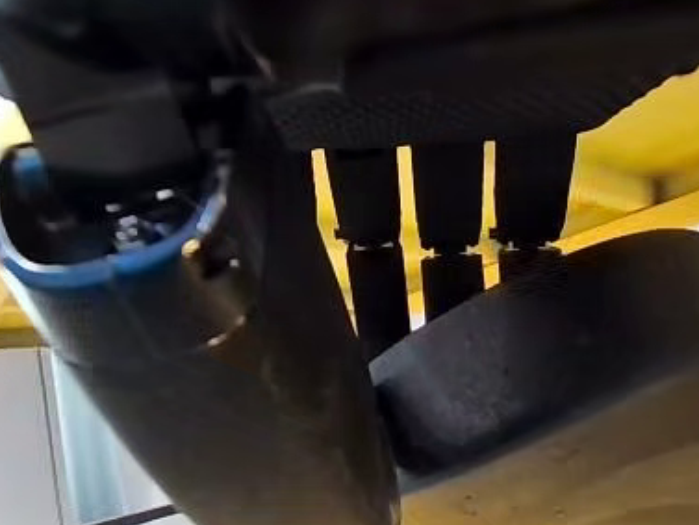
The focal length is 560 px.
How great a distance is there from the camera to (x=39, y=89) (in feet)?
0.190

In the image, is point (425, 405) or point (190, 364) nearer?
point (190, 364)

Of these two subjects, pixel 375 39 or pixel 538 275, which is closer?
pixel 375 39

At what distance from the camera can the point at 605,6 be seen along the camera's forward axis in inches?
2.34

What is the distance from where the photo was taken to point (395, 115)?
6.8 centimetres

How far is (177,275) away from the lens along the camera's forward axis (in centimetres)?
6.0

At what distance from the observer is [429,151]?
11.6cm

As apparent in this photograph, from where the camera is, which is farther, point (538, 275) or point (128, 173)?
point (538, 275)

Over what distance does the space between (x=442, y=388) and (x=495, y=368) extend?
0.011m

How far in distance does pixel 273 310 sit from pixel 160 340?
0.043 ft

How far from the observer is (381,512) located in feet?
0.281

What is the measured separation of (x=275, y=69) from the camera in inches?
2.40

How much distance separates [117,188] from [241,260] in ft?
0.052

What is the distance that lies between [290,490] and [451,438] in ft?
0.094

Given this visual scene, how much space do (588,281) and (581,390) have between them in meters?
0.019

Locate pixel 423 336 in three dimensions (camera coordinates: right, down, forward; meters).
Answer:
(0.014, 0.014, 0.103)

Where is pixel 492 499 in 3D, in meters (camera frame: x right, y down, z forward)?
(0.024, 0.040, 0.089)

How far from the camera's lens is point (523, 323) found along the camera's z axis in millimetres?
91

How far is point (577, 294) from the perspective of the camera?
0.295 feet

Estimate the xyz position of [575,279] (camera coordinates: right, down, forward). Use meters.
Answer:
(0.038, 0.003, 0.092)

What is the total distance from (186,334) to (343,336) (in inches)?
0.97
